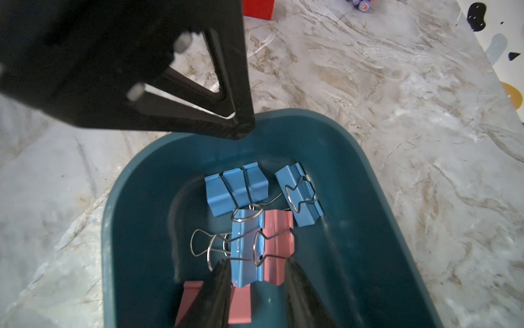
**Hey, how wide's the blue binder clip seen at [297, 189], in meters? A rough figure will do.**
0.03

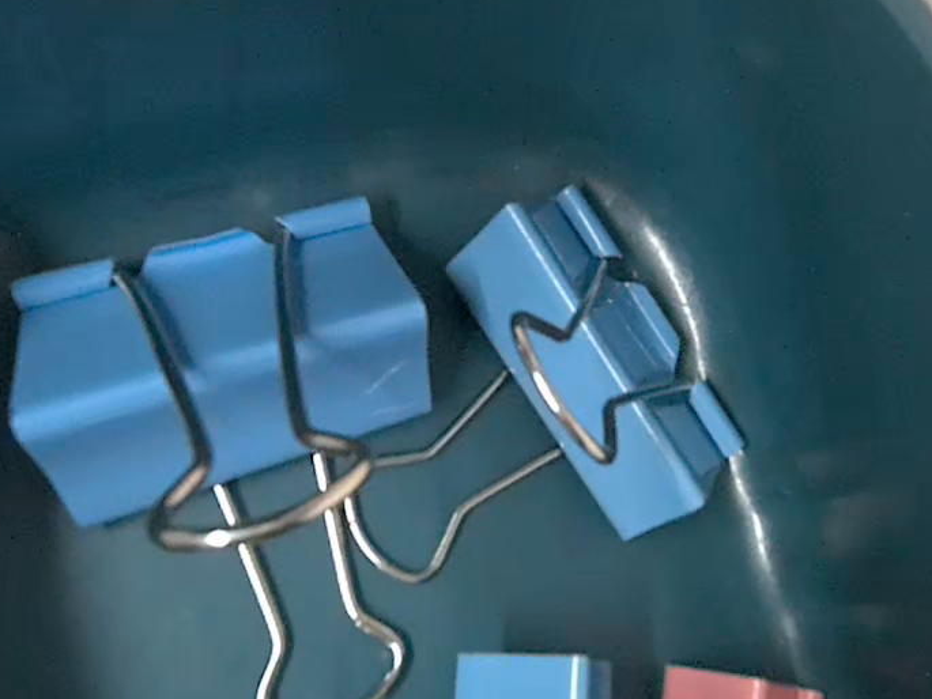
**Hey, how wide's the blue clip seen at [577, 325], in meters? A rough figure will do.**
0.03

